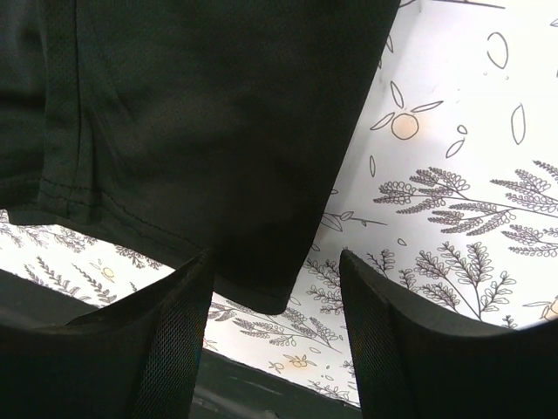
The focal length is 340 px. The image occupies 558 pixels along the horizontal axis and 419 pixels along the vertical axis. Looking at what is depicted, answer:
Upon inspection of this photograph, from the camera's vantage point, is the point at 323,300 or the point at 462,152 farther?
the point at 323,300

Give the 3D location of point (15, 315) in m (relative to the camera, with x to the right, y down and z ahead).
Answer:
(-0.215, 0.083, 0.276)

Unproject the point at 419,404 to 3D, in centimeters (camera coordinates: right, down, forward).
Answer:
(2.8, 3.8, 6.8)

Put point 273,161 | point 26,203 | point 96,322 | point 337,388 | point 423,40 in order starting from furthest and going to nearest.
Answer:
1. point 337,388
2. point 26,203
3. point 273,161
4. point 423,40
5. point 96,322

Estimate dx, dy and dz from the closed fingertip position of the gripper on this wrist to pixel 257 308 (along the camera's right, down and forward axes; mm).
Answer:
(-9, 26, 14)

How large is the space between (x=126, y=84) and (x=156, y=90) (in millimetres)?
12

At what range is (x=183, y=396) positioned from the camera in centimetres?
10.2

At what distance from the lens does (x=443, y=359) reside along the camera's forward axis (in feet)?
0.177

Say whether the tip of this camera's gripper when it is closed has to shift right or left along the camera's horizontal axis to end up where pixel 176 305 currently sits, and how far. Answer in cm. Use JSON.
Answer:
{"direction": "left", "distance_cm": 2.7}

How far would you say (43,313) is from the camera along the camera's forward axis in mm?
261

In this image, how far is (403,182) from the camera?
12.9cm

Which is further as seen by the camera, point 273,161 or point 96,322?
point 273,161

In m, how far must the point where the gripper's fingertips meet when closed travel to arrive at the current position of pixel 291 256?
0.007

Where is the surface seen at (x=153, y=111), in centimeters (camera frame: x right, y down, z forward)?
(-4.9, -4.0, 13.4)

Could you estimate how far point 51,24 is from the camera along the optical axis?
0.394 feet

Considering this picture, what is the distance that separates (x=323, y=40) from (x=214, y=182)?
0.068m

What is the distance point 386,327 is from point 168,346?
5.5 centimetres

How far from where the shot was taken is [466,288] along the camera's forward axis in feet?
0.473

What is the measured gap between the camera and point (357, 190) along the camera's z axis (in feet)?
0.447

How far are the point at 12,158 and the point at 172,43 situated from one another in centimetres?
10.4

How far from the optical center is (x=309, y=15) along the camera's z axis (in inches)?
4.18

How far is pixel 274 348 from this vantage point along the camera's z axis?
20.1cm

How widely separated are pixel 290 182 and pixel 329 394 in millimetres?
145

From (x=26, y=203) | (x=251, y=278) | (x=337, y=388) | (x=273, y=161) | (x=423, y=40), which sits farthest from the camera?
(x=337, y=388)

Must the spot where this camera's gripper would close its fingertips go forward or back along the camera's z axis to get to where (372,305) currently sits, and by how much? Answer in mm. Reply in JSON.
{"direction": "back", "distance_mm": 54}

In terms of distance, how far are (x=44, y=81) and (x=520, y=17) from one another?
173 mm

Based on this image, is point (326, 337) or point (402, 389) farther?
point (326, 337)
